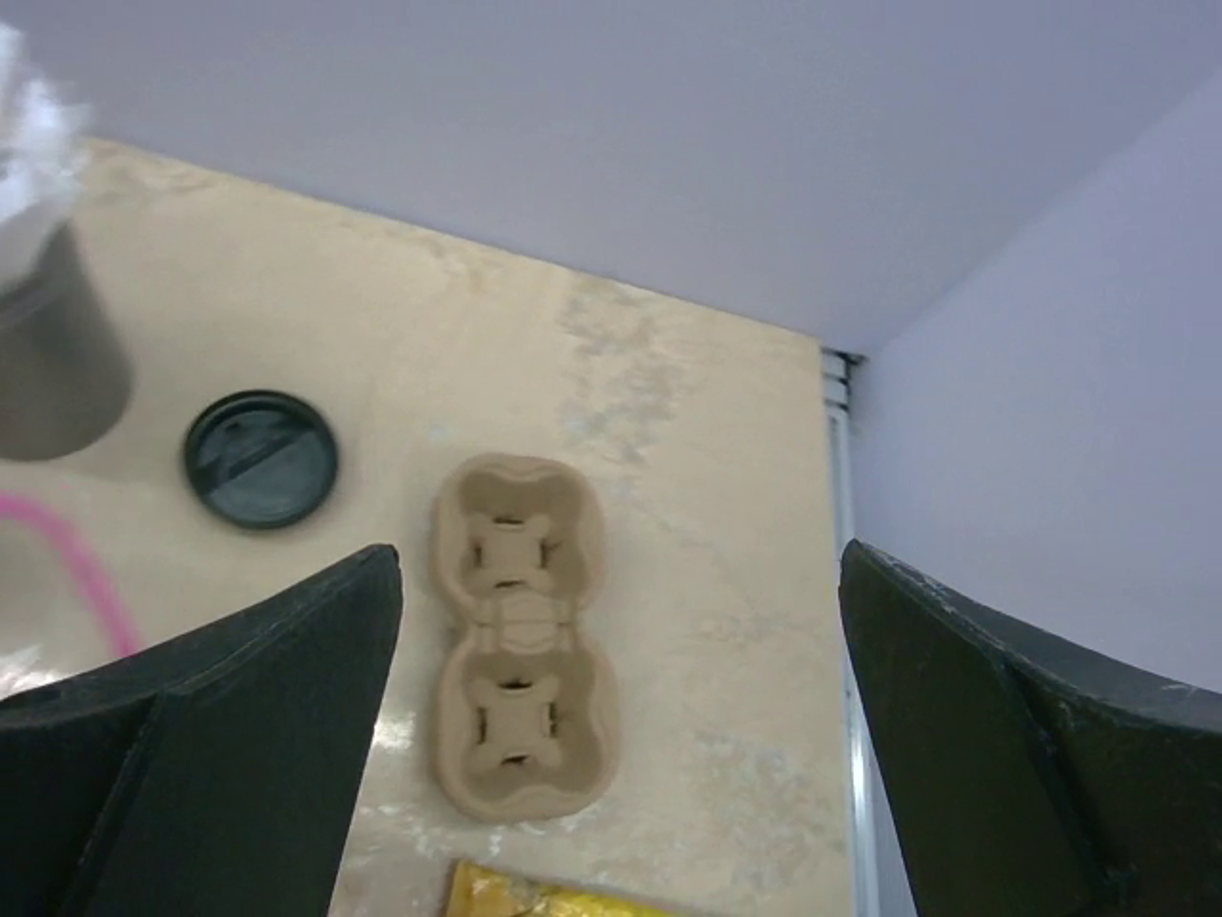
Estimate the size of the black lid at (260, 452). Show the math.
Real size ≈ 8.9 cm
Edges: (260, 392), (260, 528)
Size in the image = 528 - 392 = 136 px
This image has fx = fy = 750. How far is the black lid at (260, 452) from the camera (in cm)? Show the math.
Distance = focal length * real size / size in the image = 750 * 8.9 / 136 = 49.1 cm
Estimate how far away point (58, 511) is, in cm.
44.8
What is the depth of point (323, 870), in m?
0.111
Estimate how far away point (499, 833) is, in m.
0.464
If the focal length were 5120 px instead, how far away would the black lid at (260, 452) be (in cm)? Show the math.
Distance = focal length * real size / size in the image = 5120 * 8.9 / 136 = 335.1 cm
